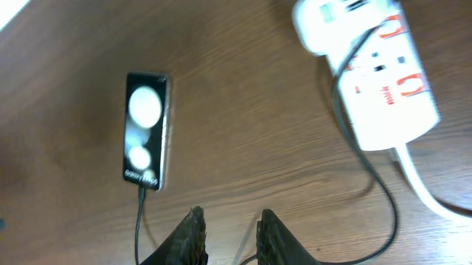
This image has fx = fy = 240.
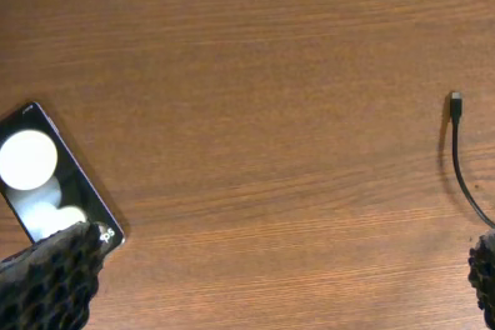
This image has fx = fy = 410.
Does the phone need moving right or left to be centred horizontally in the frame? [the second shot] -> right
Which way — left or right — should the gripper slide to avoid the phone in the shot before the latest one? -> right
